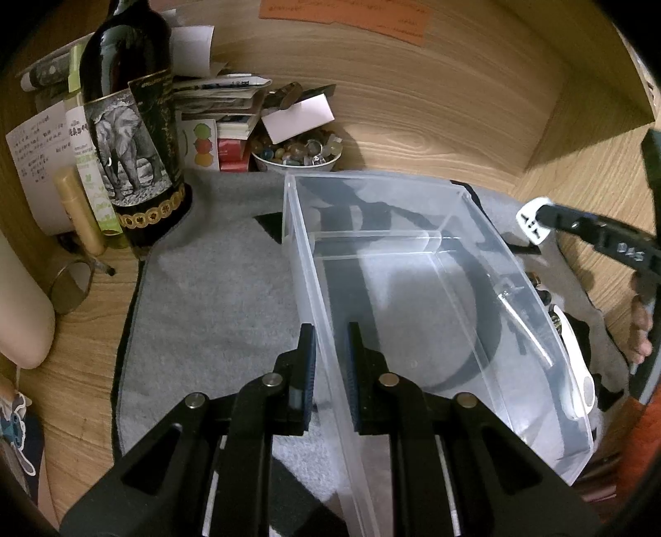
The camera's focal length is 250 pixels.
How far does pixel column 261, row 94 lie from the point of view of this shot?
~20.1 centimeters

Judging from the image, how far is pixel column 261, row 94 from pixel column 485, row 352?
~32.0 centimeters

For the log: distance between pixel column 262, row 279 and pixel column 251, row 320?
~3.7 centimeters

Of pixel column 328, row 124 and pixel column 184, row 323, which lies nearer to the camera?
Pixel column 184, row 323

